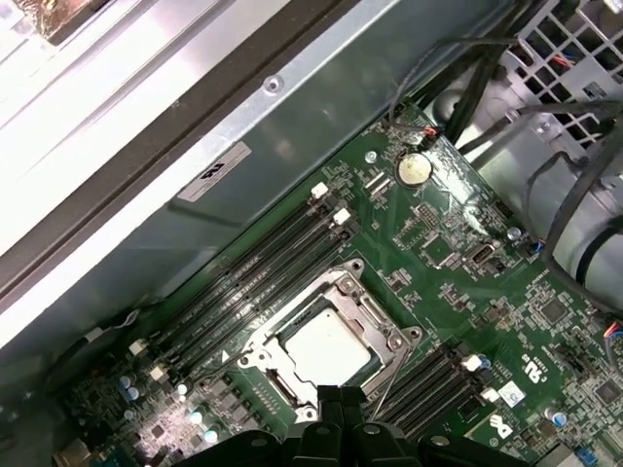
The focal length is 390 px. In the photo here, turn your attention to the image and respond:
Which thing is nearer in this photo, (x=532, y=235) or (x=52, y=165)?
(x=532, y=235)

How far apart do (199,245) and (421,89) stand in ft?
0.583

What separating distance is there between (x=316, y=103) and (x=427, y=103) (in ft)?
0.440

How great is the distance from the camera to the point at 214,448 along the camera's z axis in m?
0.097

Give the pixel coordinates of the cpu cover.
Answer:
[383, 319]

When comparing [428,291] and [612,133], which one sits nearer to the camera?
[612,133]

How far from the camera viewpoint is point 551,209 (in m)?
0.251

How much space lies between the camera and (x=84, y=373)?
0.827 feet

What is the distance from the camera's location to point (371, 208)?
0.245m

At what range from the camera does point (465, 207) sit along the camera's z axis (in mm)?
241

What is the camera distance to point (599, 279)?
0.813ft

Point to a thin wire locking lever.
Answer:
[387, 389]

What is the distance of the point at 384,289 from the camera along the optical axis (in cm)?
24.3

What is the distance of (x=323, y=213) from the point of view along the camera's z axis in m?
0.239

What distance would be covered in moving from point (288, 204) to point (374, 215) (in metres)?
0.055

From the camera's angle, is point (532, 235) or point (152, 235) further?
point (532, 235)

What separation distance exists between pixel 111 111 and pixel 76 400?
0.201 m

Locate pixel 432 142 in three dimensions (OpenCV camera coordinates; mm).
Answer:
(77, -61, 242)

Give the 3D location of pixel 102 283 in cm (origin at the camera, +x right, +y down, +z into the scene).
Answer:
(-8.6, 1.8, 15.9)
